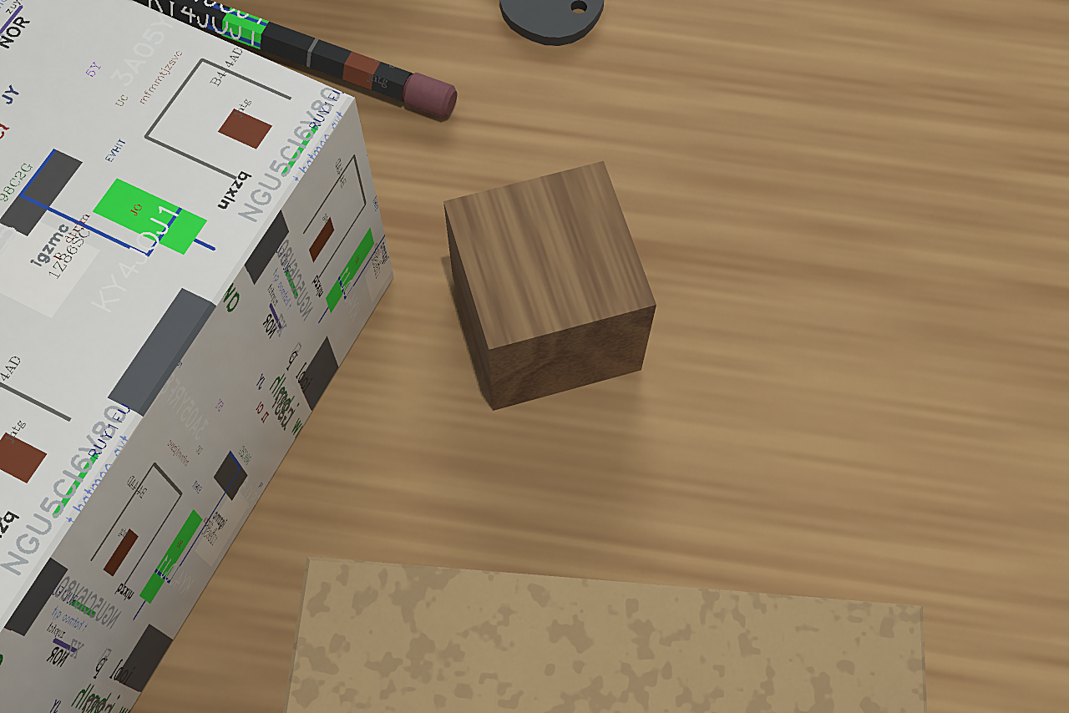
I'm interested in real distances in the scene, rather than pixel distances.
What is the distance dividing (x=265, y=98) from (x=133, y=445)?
6.3 cm

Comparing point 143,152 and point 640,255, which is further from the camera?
point 640,255

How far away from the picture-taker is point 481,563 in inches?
9.87

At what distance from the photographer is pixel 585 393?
265 mm

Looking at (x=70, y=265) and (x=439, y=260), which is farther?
(x=439, y=260)

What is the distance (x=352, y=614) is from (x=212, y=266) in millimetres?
63

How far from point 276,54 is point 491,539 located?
0.127m

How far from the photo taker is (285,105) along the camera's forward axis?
0.210m

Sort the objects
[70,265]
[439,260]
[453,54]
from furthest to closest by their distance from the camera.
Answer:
[453,54] > [439,260] > [70,265]

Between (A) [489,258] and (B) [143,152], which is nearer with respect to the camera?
(B) [143,152]

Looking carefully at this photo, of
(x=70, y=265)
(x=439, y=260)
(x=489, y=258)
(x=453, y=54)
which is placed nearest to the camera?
(x=70, y=265)

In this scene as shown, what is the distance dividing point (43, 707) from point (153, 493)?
0.126 feet

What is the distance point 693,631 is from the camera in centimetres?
21.1

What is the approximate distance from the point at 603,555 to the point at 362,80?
124 mm

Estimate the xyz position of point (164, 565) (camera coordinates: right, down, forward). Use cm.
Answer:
(-6.6, 3.8, 22.3)

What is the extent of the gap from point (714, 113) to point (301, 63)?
9.8 cm

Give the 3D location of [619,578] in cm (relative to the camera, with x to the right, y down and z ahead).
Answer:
(1.7, 4.5, 25.0)

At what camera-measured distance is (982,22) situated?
0.304m

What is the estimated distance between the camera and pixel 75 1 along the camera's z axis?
21.8 centimetres

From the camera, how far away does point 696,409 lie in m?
0.264

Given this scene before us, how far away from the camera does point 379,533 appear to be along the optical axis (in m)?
0.253

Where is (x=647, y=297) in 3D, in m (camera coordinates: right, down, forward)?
(0.022, -0.011, 0.237)

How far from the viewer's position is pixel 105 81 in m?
0.211
